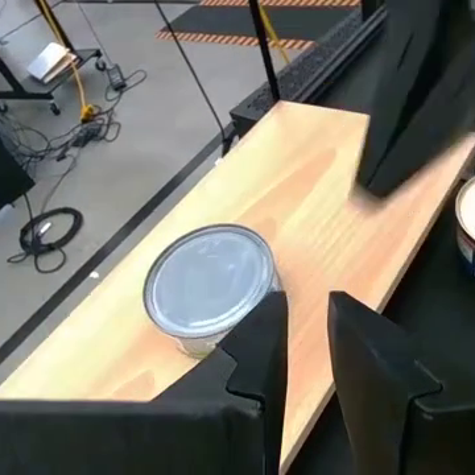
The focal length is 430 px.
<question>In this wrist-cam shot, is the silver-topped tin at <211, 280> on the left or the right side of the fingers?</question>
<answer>Hmm, left.</answer>
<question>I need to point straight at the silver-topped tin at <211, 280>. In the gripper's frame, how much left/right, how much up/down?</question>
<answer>It's 1.7 inches to the left and 2.3 inches down in the gripper's frame.</answer>
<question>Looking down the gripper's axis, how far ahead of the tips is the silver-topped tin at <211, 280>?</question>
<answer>About 5.7 inches.</answer>
